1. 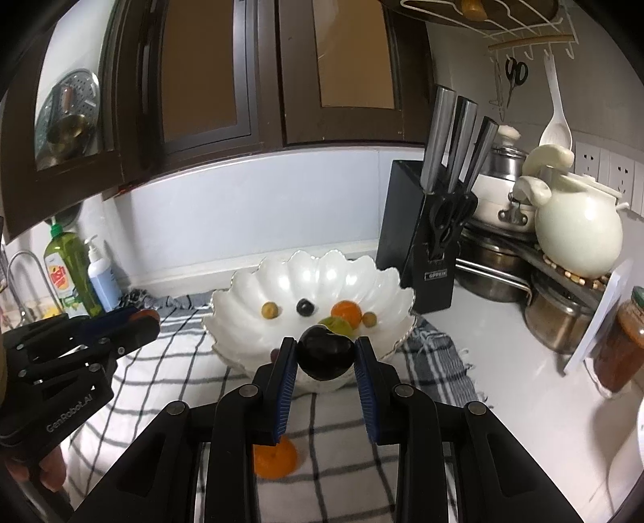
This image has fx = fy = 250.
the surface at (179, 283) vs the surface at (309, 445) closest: the surface at (309, 445)
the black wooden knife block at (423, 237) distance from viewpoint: 33 cm
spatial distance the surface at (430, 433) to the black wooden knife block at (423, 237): 31 cm
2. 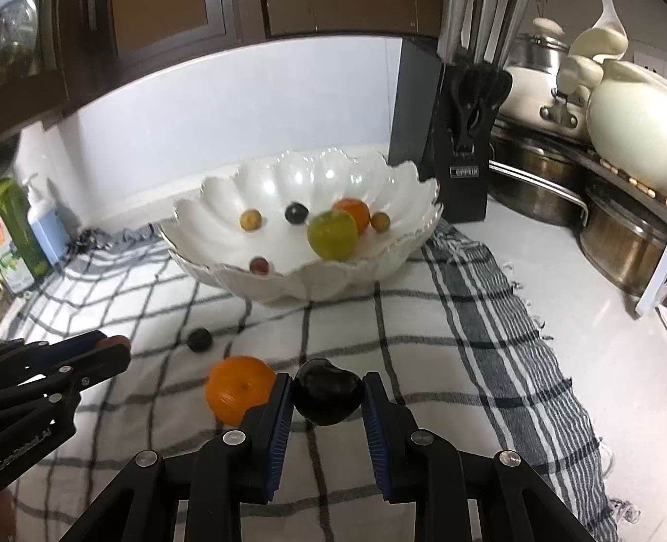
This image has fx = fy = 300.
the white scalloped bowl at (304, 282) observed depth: 20 cm
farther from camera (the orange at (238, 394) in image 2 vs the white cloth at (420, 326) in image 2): the white cloth
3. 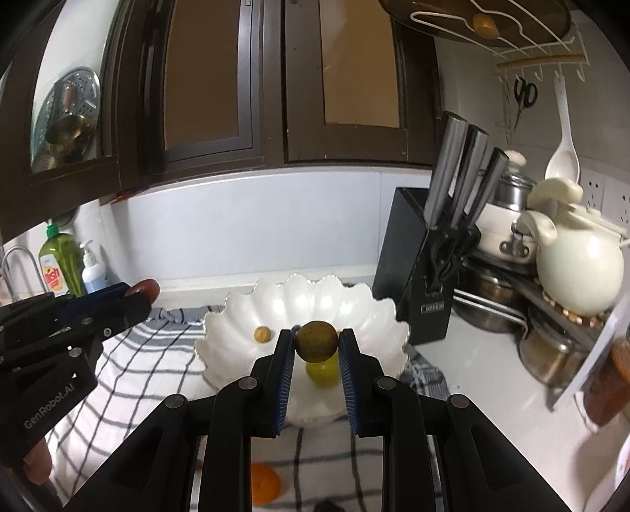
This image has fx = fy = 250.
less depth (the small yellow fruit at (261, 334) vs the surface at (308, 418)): the surface at (308, 418)
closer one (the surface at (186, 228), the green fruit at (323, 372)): the green fruit at (323, 372)
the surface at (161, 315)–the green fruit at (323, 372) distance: 36 cm
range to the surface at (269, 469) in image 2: 6 cm
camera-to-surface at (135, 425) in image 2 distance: 17 cm
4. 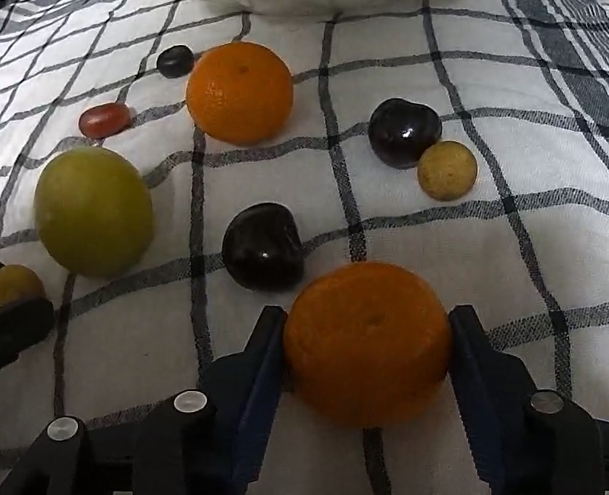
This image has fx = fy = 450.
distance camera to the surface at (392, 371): 10 cm
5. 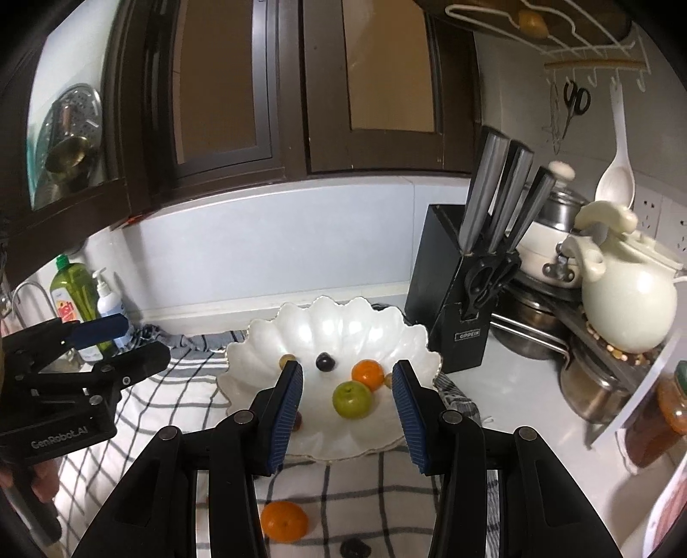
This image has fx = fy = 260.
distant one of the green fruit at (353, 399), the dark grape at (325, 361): the dark grape
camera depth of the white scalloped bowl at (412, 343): 37 cm
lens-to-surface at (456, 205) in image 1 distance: 27 cm
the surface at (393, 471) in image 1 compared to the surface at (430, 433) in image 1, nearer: the surface at (430, 433) in image 1
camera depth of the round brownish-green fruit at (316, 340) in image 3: 11 cm
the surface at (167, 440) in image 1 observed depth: 5 cm
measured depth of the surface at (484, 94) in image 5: 36 cm
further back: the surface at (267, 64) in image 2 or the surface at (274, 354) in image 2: the surface at (267, 64) in image 2
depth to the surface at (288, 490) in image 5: 23 cm
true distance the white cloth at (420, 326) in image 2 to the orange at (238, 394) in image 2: 15 cm
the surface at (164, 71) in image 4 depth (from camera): 24 cm
